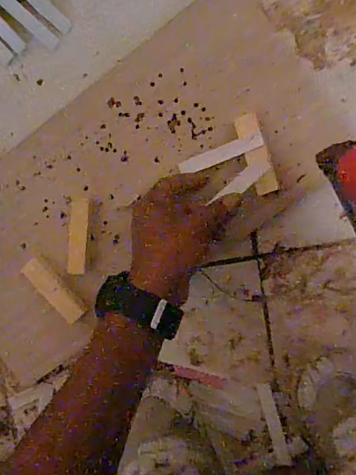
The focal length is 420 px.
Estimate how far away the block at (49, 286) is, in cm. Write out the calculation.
Endpoints: (28, 261), (79, 318)
Physical span ≈ 7.9 cm
Apparent span = √((79 − 28)² + (318 − 261)²) = 76 px
Depth = focal length × physical span ÷ apparent span = 420 × 7.9 ÷ 76 = 43.7 cm
